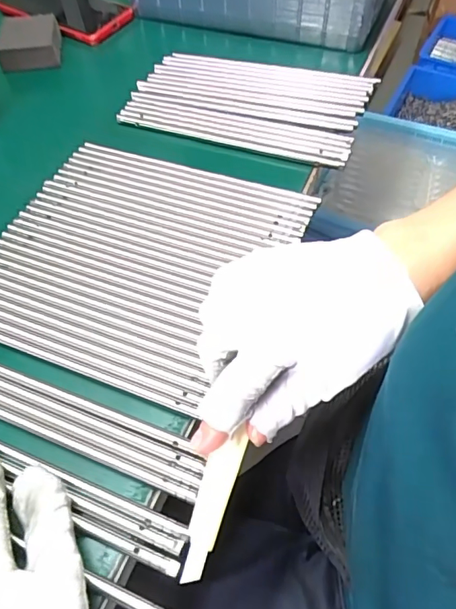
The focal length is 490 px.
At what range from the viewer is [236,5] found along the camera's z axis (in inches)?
20.14

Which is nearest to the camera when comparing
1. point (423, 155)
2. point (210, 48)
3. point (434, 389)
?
point (434, 389)

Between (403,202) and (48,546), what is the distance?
2.285ft

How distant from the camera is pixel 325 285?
0.263m

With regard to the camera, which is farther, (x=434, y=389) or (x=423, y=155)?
(x=423, y=155)

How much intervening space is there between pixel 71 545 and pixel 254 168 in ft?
1.105

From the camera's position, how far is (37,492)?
0.254m

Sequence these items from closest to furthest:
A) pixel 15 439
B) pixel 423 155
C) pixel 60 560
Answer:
pixel 60 560, pixel 15 439, pixel 423 155

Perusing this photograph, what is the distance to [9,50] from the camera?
0.489 m

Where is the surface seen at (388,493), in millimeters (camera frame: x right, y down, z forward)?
(67, 80, 204)

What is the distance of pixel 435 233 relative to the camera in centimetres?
26.3

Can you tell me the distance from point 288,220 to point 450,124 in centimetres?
125.6

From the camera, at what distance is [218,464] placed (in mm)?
260

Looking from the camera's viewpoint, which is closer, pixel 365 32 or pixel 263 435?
pixel 263 435

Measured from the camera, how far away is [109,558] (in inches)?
10.04

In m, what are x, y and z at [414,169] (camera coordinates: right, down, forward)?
(0.313, -0.227, 0.822)

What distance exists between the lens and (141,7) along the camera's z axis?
0.551m

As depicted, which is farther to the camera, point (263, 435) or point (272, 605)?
point (272, 605)

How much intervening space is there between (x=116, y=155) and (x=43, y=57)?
0.555 feet

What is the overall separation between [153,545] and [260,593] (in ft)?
0.539

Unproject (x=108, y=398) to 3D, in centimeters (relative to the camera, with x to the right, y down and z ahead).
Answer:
(-7.5, 5.9, 30.5)

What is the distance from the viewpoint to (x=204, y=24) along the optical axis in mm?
541

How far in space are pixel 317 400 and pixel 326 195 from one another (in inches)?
23.14
